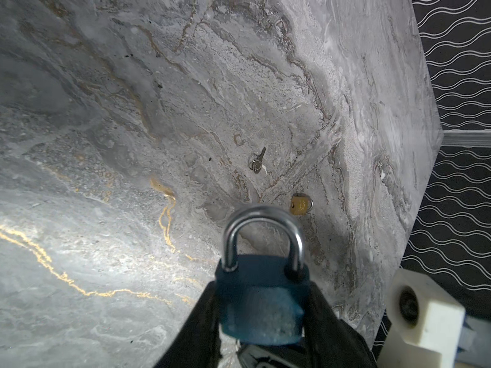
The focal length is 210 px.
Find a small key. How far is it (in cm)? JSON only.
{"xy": [255, 165], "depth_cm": 24.6}
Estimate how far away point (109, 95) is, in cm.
16.0
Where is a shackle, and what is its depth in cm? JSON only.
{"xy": [259, 212], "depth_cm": 7.5}
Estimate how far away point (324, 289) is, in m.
0.380
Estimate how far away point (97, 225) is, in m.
0.167
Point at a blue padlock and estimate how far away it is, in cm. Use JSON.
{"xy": [261, 284], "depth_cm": 7.8}
